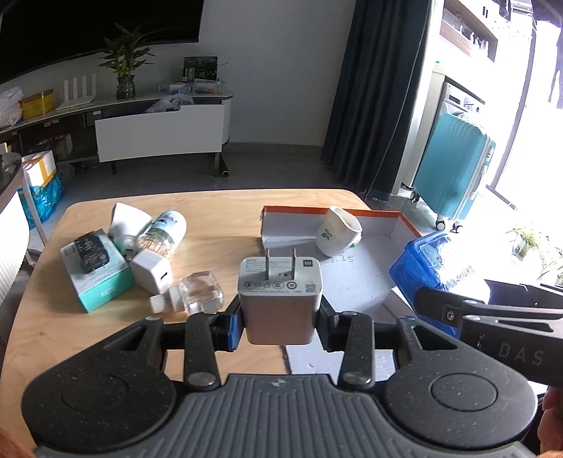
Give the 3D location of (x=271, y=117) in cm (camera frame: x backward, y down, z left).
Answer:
(-142.4, -72.9, 5.3)

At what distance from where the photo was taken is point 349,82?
1.206m

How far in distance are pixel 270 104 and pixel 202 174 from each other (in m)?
0.575

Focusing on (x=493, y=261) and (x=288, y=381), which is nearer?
(x=288, y=381)

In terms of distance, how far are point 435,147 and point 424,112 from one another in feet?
0.869

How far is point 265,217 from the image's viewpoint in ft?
1.092

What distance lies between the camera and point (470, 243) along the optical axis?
1167 millimetres

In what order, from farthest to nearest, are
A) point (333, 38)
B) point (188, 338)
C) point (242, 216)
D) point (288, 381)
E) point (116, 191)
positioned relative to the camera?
point (333, 38) > point (116, 191) > point (242, 216) > point (188, 338) > point (288, 381)

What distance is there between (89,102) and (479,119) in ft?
7.725

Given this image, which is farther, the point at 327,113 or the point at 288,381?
the point at 327,113

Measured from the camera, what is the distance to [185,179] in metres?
1.193

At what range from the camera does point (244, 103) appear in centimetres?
132.7

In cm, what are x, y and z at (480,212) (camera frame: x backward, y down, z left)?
(-156.3, -22.6, -151.1)

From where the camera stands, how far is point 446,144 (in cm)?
109.6

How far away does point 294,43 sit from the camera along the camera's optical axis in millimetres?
1147

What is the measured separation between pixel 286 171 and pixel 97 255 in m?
1.271

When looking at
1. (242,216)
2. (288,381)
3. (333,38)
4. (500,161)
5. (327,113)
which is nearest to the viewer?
(288,381)

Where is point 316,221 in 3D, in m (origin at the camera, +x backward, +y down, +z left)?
(-0.347, -0.028, -0.048)

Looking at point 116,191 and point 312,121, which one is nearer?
point 116,191

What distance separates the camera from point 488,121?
131.8 cm

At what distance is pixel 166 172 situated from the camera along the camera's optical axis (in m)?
1.221

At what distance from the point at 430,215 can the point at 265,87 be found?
1175 millimetres

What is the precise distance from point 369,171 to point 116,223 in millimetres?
1200
